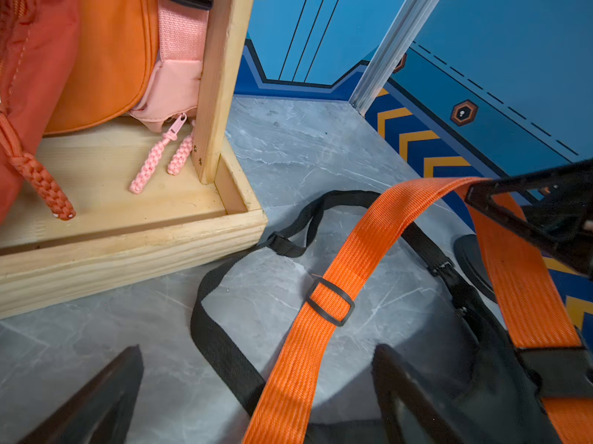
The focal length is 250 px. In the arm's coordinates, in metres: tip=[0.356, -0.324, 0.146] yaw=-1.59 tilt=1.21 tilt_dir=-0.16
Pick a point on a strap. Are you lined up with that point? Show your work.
Strap: pixel (327, 300)
Where the gripper would land if lowered vertically: (203, 403)
Gap right in the picture ≈ 0.110 m
Gap up in the picture ≈ 0.081 m
Picture right, in the arm's axes = (cos(yaw), sin(yaw)) = (cos(-1.59), sin(-1.59)) = (-0.019, -1.000)
Picture up, in the arm's axes = (-sin(yaw), cos(yaw)) = (1.000, -0.019)
Move = gap right × picture right + gap up × picture up = 0.110 × (-0.019, -1.000) + 0.081 × (1.000, -0.019) = (0.079, -0.112) m
Goal = tip + move = (0.356, -0.324) + (0.079, -0.112) = (0.435, -0.436) m
Length of the move = √(0.079² + (-0.112)²) = 0.137 m
Lined up (within 0.02 m)? 0.137 ≥ 0.02, so no
